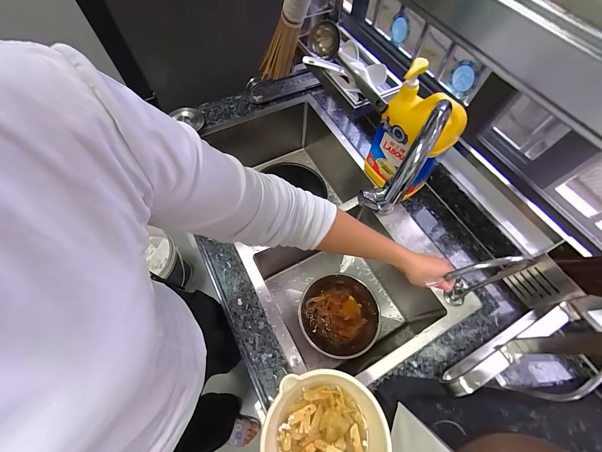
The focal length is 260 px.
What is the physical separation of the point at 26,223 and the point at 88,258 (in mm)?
35

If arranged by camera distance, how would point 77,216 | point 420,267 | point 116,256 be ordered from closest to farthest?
1. point 77,216
2. point 116,256
3. point 420,267

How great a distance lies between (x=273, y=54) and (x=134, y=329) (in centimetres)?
70.8

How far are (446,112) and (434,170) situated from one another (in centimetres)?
33.4

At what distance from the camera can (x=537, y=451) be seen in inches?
16.03

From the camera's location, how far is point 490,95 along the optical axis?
1.810ft

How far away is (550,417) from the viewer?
1.521ft

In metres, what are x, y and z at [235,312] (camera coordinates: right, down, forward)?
(-0.132, 0.176, 0.526)

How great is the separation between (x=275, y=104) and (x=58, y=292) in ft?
2.566

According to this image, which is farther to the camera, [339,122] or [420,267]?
[339,122]

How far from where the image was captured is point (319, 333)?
66.4cm

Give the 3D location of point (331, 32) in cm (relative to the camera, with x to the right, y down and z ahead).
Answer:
(7.7, -47.8, 64.4)

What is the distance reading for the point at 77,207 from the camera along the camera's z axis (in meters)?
0.160

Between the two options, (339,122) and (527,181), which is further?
(339,122)

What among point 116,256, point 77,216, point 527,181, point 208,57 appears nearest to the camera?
point 77,216

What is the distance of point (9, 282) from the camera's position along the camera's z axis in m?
0.141

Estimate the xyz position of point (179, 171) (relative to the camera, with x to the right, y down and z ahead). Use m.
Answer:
(-0.099, -0.044, 0.212)

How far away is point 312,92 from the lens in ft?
2.782

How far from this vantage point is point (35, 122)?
0.143 meters

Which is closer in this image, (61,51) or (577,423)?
(61,51)

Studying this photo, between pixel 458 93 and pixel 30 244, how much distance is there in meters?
0.784

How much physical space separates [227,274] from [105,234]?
1.323 feet

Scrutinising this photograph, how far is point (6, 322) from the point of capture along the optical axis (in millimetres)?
141
